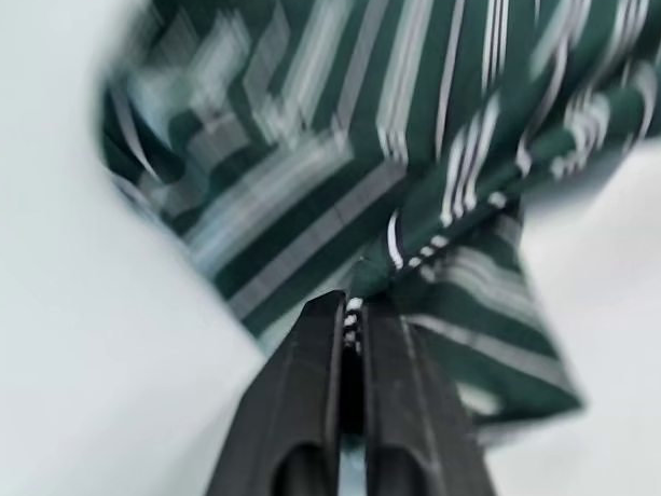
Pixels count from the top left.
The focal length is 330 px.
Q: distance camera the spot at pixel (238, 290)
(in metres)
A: Roughly 0.12 metres.
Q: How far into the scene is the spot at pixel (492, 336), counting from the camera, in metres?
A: The depth is 0.09 metres.
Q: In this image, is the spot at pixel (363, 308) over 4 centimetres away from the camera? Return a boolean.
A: True
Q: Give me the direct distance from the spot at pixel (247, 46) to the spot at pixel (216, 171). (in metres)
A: I'd say 0.08 metres.
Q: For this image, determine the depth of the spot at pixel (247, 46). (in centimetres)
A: 17 centimetres.
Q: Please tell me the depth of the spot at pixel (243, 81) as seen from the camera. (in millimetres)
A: Somewhere near 156 millimetres.
